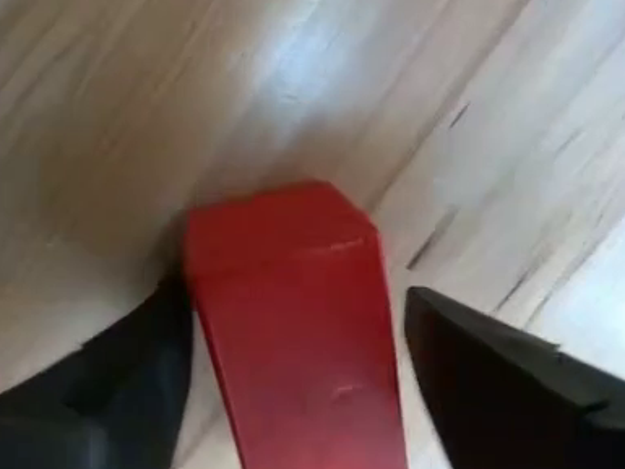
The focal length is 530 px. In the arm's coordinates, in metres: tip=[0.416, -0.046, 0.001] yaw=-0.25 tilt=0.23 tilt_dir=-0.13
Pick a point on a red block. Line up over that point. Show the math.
Red block: at (288, 327)
Spot straight below the gripper: (311, 310)
Error right in the image: about -0.012 m
Error up in the image: about 0.012 m (as if seen from straight overhead; perspective puts the point's pixel below the landing spot)
Image right, in the arm's axes = (cos(yaw), sin(yaw)) = (cos(-0.25), sin(-0.25)) = (0.969, -0.247)
Image up, in the arm's axes = (-sin(yaw), cos(yaw)) = (0.247, 0.969)
Move = error right * image right + error up * image up = -0.012 * (0.969, -0.247) + 0.012 * (0.247, 0.969) = (-0.009, 0.015) m
Target = tip + move = (0.416, -0.046) + (-0.009, 0.015) = (0.407, -0.031) m
Distance to move = sqrt((-0.009)^2 + 0.015^2) = 0.017 m
Lined up already (within 0.02 m)? 0.017 < 0.02, so yes
